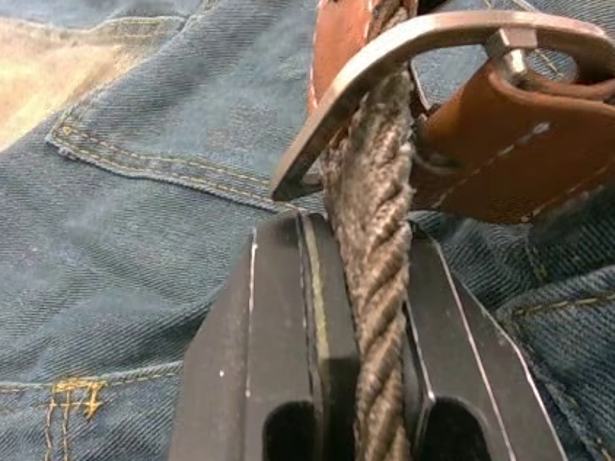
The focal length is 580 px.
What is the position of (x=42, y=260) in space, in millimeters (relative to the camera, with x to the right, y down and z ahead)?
(-91, 10, 198)

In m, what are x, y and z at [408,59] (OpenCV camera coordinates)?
(0.012, -0.021, 0.069)

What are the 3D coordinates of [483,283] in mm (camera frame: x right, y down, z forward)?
(35, 11, 117)

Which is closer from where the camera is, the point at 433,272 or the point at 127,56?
the point at 433,272

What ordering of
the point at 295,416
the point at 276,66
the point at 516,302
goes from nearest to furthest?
the point at 295,416 < the point at 516,302 < the point at 276,66

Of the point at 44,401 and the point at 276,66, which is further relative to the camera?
the point at 276,66

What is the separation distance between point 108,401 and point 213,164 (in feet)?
0.284

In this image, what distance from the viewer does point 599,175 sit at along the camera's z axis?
0.091 m

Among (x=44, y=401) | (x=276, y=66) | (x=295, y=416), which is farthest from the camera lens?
(x=276, y=66)

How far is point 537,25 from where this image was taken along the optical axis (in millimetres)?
68

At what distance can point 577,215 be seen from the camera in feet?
0.324

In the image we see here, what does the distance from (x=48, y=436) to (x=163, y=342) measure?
37mm

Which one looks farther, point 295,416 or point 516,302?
point 516,302

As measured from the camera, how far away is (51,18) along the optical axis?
0.308m

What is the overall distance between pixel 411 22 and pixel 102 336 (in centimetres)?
13.6

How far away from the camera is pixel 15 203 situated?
216 mm

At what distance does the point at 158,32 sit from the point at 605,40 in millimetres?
239

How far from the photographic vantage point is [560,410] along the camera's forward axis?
9.6 centimetres

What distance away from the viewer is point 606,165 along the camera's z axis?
0.288 feet

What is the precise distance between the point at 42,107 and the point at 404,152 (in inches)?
9.36

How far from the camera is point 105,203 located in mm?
206

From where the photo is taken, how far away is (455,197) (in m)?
0.092
